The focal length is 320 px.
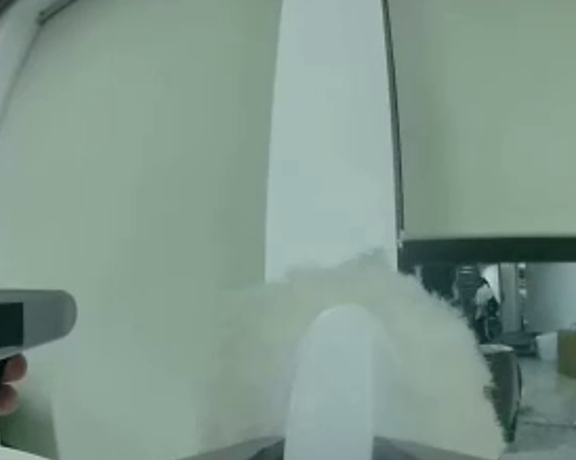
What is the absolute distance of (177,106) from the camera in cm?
86.1

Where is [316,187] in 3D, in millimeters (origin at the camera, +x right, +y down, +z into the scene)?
(47, -71, 538)

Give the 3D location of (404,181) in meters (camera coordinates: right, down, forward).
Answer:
(0.234, -0.104, 0.620)

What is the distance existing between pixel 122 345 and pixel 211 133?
0.549 metres

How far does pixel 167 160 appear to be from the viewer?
2.680 ft

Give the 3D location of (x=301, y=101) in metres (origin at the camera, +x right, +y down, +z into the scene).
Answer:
(0.021, -0.240, 0.588)

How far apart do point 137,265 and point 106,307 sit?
14.0 cm

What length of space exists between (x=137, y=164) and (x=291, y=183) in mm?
516

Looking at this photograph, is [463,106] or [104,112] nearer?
[463,106]

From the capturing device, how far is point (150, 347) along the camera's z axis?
673mm

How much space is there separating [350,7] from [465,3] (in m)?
0.378

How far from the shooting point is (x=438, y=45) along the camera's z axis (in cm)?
69.0

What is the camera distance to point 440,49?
68.5cm

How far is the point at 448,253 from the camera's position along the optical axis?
1.961 feet

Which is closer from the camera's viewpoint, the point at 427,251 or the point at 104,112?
the point at 427,251

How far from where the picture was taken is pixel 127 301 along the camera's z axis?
0.731 m

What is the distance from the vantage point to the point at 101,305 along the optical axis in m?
0.754

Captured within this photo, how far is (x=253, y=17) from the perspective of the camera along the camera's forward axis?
87.1cm

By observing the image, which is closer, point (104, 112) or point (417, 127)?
point (417, 127)

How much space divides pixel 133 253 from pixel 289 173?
1.505 ft

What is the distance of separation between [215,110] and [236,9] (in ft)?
1.259
